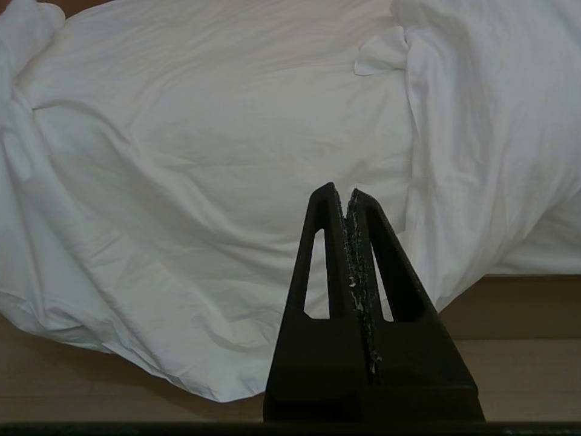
* **the surface at (174, 74) distance from lens:** 61.9 centimetres
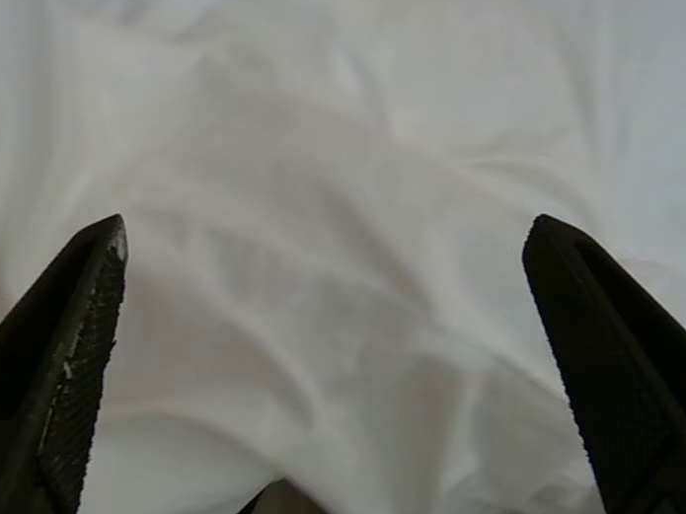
* **the surface at (329, 77) distance from lens:** 36.5 centimetres
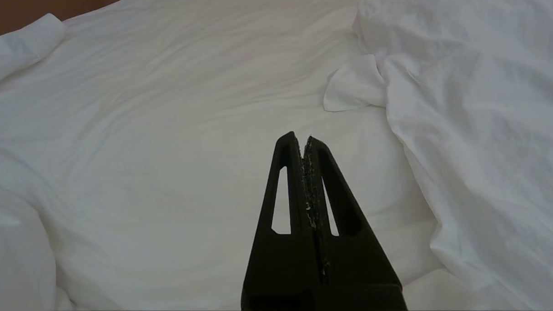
* **the surface at (23, 128) distance from lens:** 38.9 centimetres
